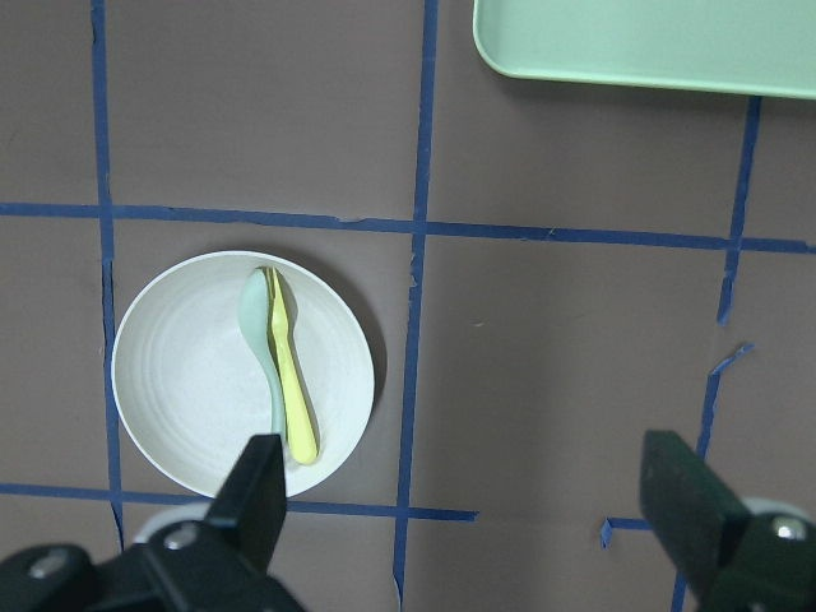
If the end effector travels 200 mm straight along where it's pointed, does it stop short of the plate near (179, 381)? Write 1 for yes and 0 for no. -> 1
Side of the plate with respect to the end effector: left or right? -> left
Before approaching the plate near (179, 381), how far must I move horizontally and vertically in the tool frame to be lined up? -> left: 211 mm, down: 89 mm
